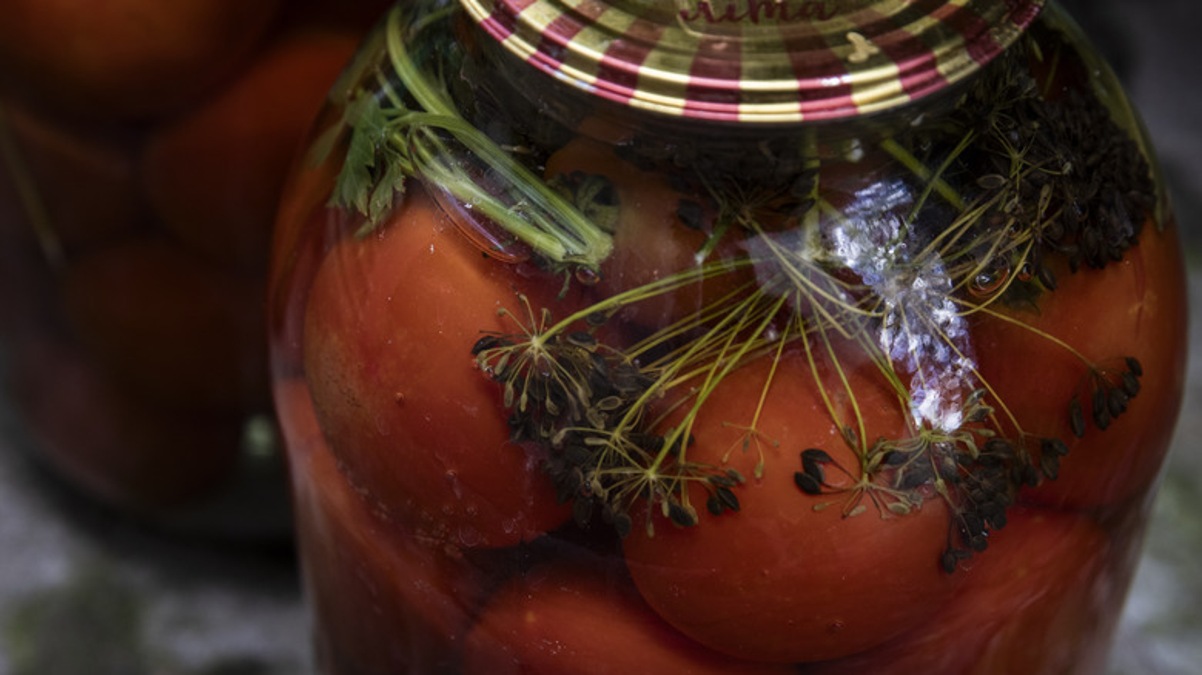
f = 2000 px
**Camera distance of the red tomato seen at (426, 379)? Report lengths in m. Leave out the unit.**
0.322

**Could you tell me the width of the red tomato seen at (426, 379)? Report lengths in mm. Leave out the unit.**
54

